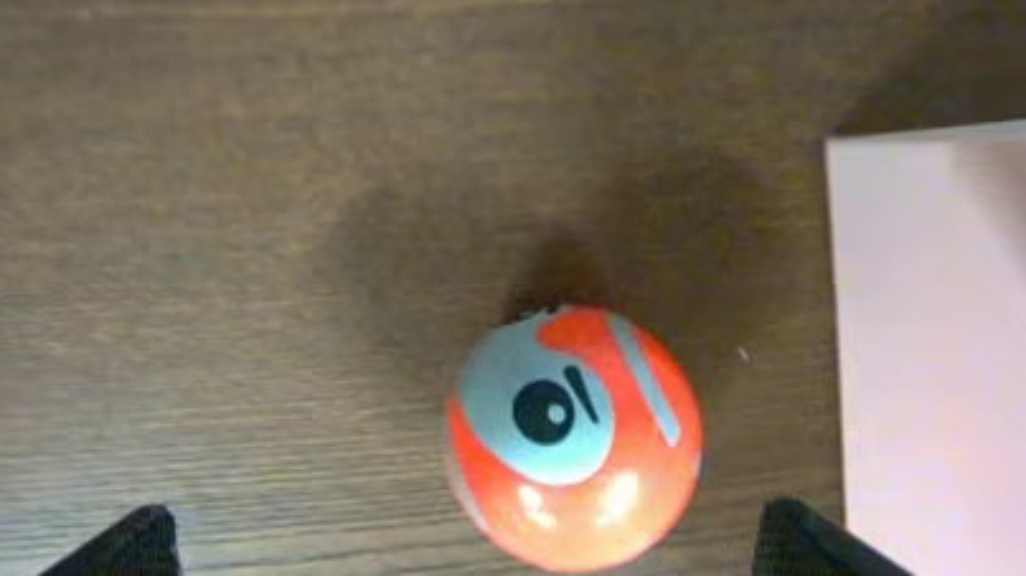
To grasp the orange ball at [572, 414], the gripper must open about 5.4 cm.
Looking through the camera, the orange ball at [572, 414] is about 16.7 cm away.
